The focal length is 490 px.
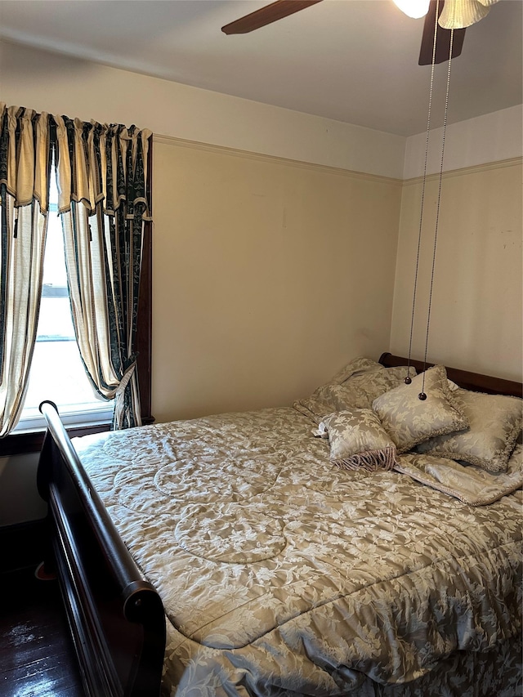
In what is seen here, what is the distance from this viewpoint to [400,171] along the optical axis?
3.58m

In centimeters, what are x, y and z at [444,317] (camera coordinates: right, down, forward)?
(125, -21, 332)

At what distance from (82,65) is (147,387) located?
1735 millimetres

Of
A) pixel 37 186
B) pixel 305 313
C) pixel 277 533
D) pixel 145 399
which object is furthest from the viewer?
pixel 305 313

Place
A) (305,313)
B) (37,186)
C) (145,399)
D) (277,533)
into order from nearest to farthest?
(277,533)
(37,186)
(145,399)
(305,313)

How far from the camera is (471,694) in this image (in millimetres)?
1699

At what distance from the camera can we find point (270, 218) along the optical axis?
3.18 meters

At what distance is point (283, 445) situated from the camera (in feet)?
8.31

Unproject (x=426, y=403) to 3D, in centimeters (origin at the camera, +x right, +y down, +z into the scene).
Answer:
(84, 28, 248)

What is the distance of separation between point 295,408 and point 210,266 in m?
1.07

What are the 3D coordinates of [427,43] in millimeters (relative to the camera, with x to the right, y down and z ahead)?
(560, -1026, 1638)

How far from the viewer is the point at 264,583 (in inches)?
55.2

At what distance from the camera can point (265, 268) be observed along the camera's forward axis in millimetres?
3211

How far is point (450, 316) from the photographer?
10.7 feet

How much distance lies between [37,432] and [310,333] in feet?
6.09

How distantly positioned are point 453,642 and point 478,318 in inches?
80.4

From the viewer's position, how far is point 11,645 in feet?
6.76

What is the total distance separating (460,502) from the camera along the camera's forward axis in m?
2.00

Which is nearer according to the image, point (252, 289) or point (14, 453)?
point (14, 453)

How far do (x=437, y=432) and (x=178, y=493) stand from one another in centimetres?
130

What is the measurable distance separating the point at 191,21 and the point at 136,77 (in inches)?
27.4

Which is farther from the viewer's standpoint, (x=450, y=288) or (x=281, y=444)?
(x=450, y=288)
